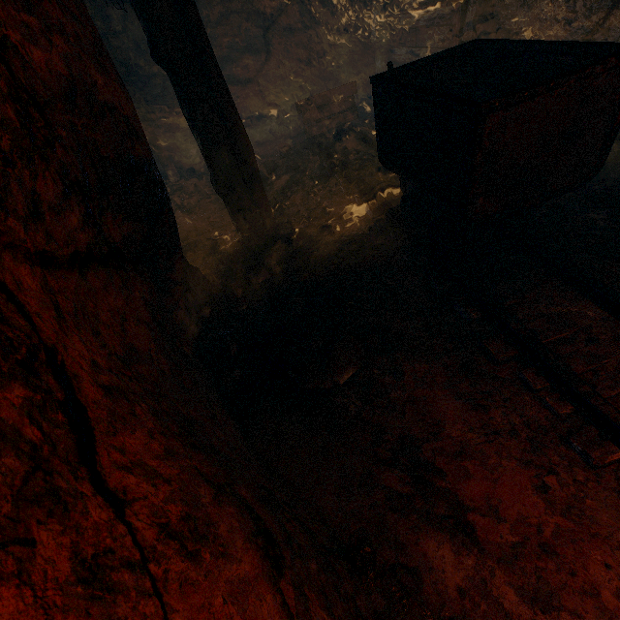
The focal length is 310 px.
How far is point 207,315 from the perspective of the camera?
11.3 feet

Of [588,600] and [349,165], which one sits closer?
[588,600]

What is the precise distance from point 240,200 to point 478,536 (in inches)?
143

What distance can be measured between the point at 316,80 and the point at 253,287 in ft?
20.6

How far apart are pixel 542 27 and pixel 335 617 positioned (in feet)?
22.5

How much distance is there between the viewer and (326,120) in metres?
5.98

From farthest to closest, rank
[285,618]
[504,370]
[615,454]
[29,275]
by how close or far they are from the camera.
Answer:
[504,370], [615,454], [29,275], [285,618]

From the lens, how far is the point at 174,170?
742cm

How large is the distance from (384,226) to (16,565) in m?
3.68

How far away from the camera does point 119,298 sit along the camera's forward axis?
5.57 ft

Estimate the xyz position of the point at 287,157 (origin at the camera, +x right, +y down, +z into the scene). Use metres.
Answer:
(-0.45, -3.01, 6.12)

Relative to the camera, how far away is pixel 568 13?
159 inches

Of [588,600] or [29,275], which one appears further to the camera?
[588,600]

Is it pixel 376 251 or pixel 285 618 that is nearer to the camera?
pixel 285 618

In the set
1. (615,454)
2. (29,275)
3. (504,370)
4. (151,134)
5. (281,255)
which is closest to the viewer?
(29,275)

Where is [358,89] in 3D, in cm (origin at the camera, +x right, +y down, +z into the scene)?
(124, -558, 785)

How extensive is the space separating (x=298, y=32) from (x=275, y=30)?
49 centimetres

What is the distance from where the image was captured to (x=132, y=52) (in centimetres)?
628

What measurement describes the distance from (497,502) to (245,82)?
8729 millimetres

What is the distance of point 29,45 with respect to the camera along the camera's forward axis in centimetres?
128

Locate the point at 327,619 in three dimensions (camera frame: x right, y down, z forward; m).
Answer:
(0.07, 1.16, 1.16)

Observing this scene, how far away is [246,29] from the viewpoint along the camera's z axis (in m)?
6.48

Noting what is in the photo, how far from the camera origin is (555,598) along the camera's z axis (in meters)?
1.37
